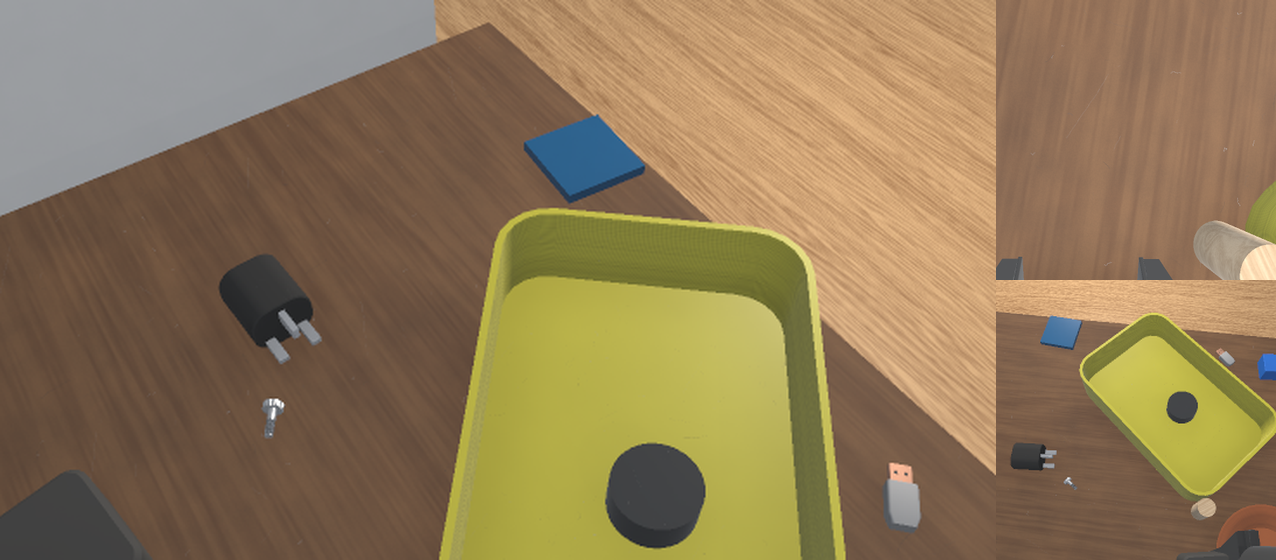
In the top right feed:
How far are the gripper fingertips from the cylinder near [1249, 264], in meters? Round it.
0.08 m.
